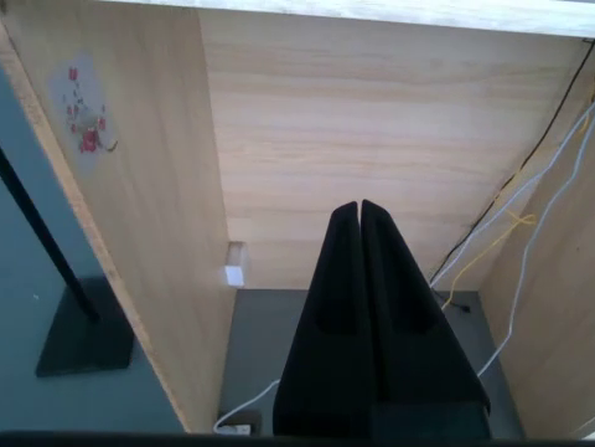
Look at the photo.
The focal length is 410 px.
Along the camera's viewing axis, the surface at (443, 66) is 73 cm out.
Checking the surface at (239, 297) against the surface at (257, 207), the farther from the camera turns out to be the surface at (239, 297).
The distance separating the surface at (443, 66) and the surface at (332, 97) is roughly 20 cm.
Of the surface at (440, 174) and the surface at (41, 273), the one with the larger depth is the surface at (41, 273).
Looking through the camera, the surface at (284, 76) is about 75 cm away.
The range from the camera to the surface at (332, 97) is 77 cm.
